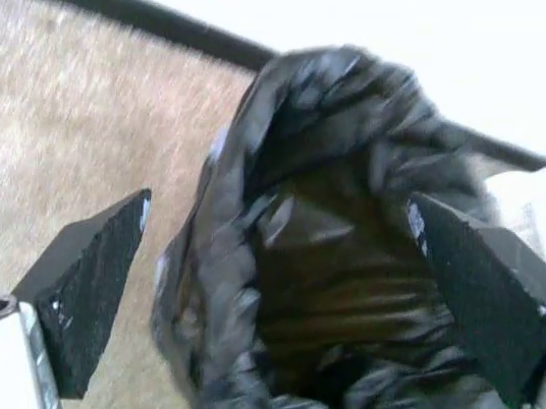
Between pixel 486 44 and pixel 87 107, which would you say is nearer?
pixel 87 107

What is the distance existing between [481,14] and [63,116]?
587mm

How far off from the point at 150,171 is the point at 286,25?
0.856 ft

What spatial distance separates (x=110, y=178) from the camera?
1.376 ft

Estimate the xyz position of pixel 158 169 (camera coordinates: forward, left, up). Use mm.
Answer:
(454, 161, 37)

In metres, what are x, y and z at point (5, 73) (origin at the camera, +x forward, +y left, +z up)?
(0.387, 0.335, 0.123)

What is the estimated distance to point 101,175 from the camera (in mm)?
414

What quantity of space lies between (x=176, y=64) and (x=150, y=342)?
312mm

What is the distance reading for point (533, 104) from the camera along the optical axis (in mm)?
660

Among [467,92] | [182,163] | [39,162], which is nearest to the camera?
[39,162]

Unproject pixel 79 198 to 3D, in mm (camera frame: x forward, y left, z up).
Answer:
(395, 241, 5)

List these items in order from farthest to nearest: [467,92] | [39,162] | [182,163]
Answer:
[467,92], [182,163], [39,162]

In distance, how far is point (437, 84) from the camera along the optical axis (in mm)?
613

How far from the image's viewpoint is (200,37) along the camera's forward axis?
1.654 ft

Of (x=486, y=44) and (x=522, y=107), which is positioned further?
(x=522, y=107)

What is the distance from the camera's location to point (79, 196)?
39.5cm

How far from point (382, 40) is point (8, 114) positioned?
1.741ft

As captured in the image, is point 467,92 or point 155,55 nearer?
point 155,55

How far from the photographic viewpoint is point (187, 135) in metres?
0.489

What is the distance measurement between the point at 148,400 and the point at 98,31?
383 millimetres

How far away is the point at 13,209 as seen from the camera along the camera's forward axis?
0.357 meters

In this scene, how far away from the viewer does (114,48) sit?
0.463 metres

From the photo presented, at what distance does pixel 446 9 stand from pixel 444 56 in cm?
8.4
